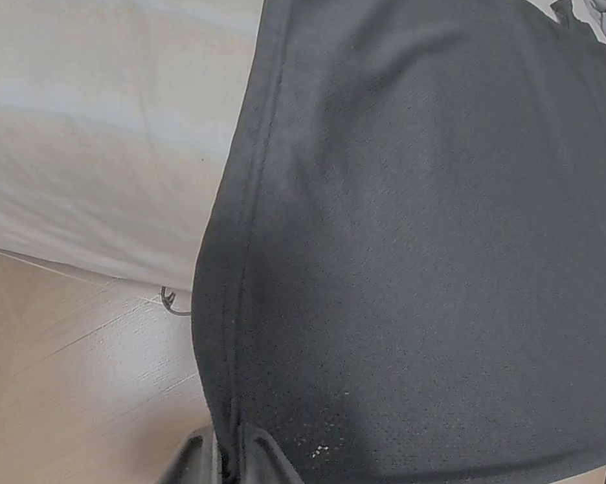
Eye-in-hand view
1. Which one is less deep in the scene, pixel (98, 235) or pixel (478, 228)? Answer in a sentence.
Between pixel (98, 235) and pixel (478, 228), the one more in the foreground is pixel (478, 228).
2. From pixel (466, 198), how far is pixel (6, 468)? Answer in a sentence.
Measured in 3D, the distance from pixel (466, 198) to pixel (6, 468) is 698mm.
3. Of pixel (466, 198) and pixel (57, 92), which has the smaller depth? Answer in a sentence.
Checking pixel (466, 198) against pixel (57, 92), the one with less depth is pixel (57, 92).
